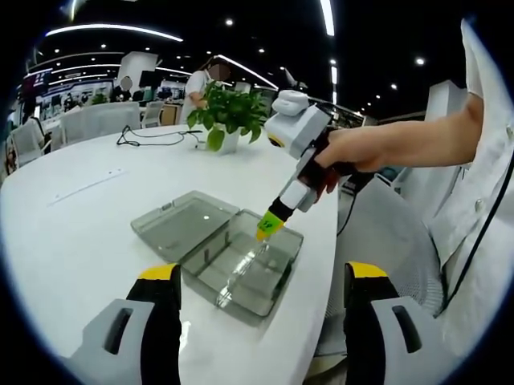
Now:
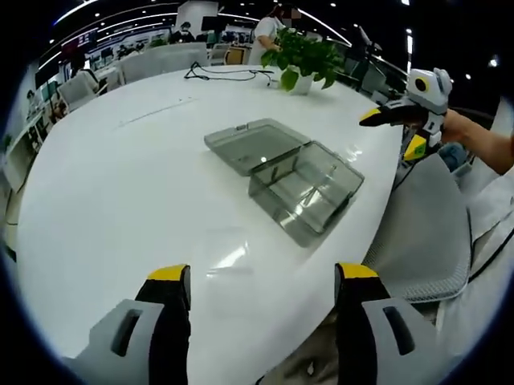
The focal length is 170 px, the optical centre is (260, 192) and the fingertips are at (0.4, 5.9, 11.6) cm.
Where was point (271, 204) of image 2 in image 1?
[209, 293]
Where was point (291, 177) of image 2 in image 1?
[226, 254]
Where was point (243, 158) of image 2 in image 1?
[172, 245]
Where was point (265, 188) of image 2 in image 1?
[197, 279]
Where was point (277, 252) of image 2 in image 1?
[228, 338]
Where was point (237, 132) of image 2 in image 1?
[163, 213]
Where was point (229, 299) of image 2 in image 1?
out of view
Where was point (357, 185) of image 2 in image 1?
[298, 247]
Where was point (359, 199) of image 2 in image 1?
[302, 260]
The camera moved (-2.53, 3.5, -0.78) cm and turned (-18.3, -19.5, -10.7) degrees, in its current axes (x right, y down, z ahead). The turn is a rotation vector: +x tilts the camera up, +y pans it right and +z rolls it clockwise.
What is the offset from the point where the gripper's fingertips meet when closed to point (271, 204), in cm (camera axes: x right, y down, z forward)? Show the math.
Match in image 1: (209, 293)
Lens distortion: too large to triangulate
Estimated depth ≈ 20.7 cm
Right of the camera = (x − centre x) × depth ÷ focal length = (271 − 260) × 20.7 ÷ 170 = 1.3 cm
Down from the camera = (y − centre y) × depth ÷ focal length = (204 − 192) × 20.7 ÷ 170 = 1.5 cm
From the fingertips = (right, down, depth) − fingertips = (1.3, 1.5, 20.7) − (0.4, 5.9, 11.6) = (0.9, -4.4, 9.1) cm
Between the fingers? no
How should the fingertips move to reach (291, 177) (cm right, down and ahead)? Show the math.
Match in image 1: (226, 254)
Lens distortion: too large to triangulate
Estimated depth ≈ 28.2 cm
Right of the camera ≈ 5.3 cm
Down from the camera ≈ -2.5 cm
From the fingertips = (right, down, depth) − fingertips = (5.3, -2.5, 28.2) − (0.4, 5.9, 11.6) = (4.9, -8.4, 16.6) cm
Between the fingers? no
